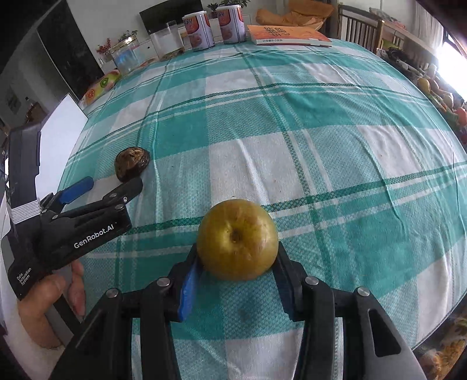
If a robot mixed up left and right and fetched what it thought was the left one of the dark brown fruit seen at (130, 162) and the apple seen at (237, 242) in this image, which would it bring, the apple seen at (237, 242) or the dark brown fruit seen at (130, 162)?
=> The apple
Someone faces the lens and wants the dark brown fruit seen at (130, 162). Starting from the apple seen at (237, 242), which way should they reach, their right or left?
=> Right
Adding atmospheric haze in post, where far objects fade toward gray, which of the dark brown fruit seen at (130, 162) or the apple seen at (237, 242) would fade more toward gray?
=> The dark brown fruit
If a robot cleared objects in order of distance from the camera, nearest first, would the dark brown fruit seen at (130, 162) be cleared before the apple seen at (237, 242)?
=> No
